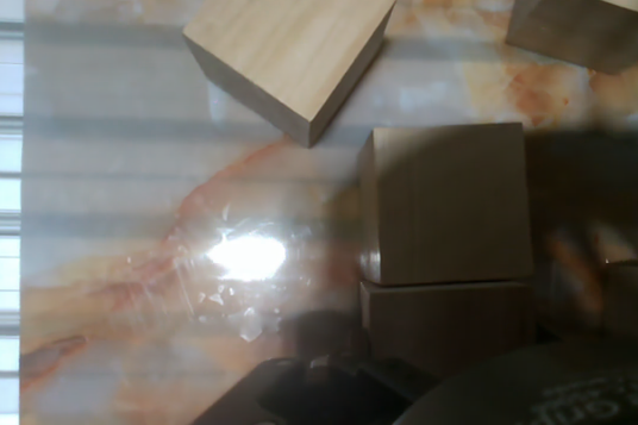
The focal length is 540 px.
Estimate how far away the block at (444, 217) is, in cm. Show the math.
True span ≈ 5.9 cm
Opposite edges: (441, 126), (447, 281)
Apparent span = √((447 - 441)² + (281 - 126)²) = 155 px
Depth = focal length × true span / apparent span = 540 × 5.9 / 155 = 20.6 cm
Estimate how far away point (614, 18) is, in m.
0.23
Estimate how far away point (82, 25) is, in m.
0.26
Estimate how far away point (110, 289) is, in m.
0.25
